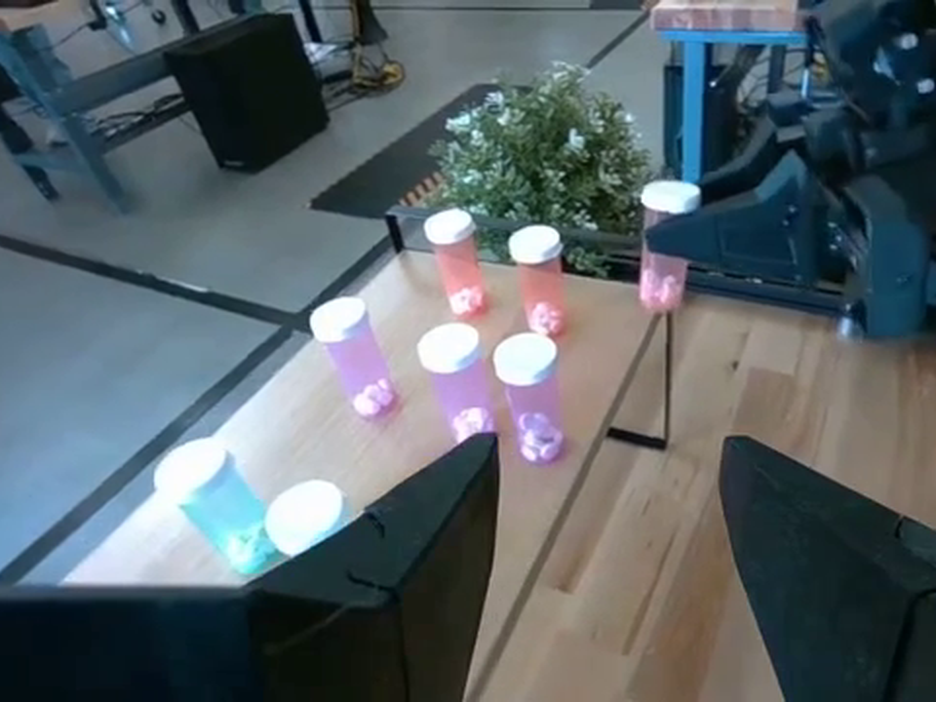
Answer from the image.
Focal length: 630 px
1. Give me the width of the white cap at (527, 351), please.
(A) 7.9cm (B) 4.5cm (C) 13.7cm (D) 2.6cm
D
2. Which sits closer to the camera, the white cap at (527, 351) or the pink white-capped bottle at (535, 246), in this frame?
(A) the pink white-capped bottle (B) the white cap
B
